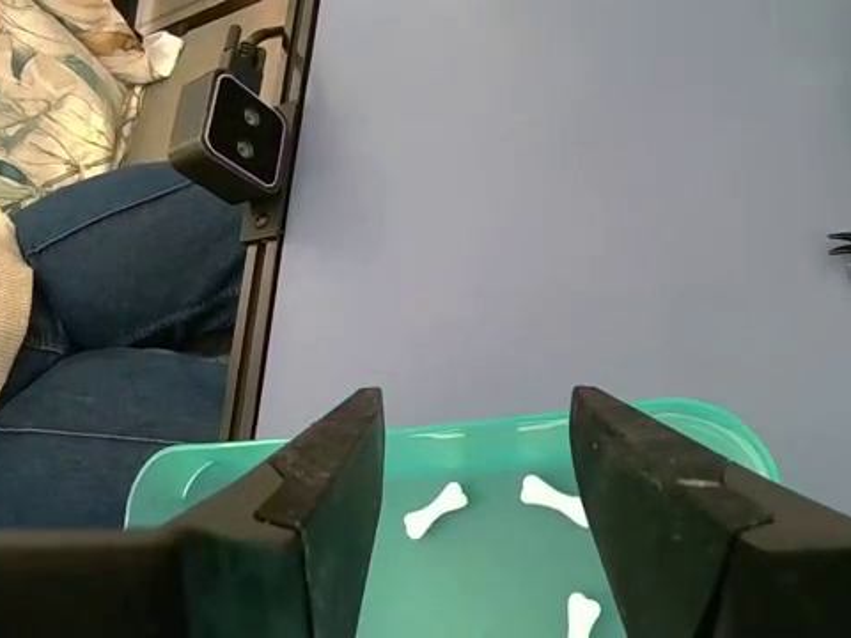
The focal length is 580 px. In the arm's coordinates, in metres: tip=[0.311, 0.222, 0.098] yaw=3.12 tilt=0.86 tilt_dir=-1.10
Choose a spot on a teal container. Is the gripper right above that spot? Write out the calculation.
Teal container: at (474, 582)
Where the gripper would land: (604, 470)
Error right in the picture ~ -0.047 m
Error up in the picture ~ -0.035 m
Picture right, in the arm's axes = (cos(yaw), sin(yaw)) = (cos(3.12), sin(3.12)) = (-1.000, 0.022)
Picture up, in the arm's axes = (-sin(yaw), cos(yaw)) = (-0.022, -1.000)
Move = error right * picture right + error up * picture up = -0.047 * (-1.000, 0.022) + (-0.035) * (-0.022, -1.000) = (0.048, 0.034) m
Goal = tip + move = (0.311, 0.222) + (0.048, 0.034) = (0.359, 0.256) m
Distance to move = sqrt(0.048**2 + 0.034**2) = 0.059 m
Lined up (within 0.02 m)? 0.059 >= 0.02, so no
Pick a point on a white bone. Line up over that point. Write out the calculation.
White bone: at (451, 498)
Where the gripper would land: (604, 470)
Error right in the picture ~ -0.055 m
Error up in the picture ~ -0.007 m
Picture right, in the arm's axes = (cos(yaw), sin(yaw)) = (cos(3.12), sin(3.12)) = (-1.000, 0.022)
Picture up, in the arm's axes = (-sin(yaw), cos(yaw)) = (-0.022, -1.000)
Move = error right * picture right + error up * picture up = -0.055 * (-1.000, 0.022) + (-0.007) * (-0.022, -1.000) = (0.055, 0.006) m
Goal = tip + move = (0.311, 0.222) + (0.055, 0.006) = (0.366, 0.228) m
Distance to move = sqrt(0.055**2 + 0.006**2) = 0.055 m
Already lined up (within 0.02 m)? 0.055 >= 0.02, so no
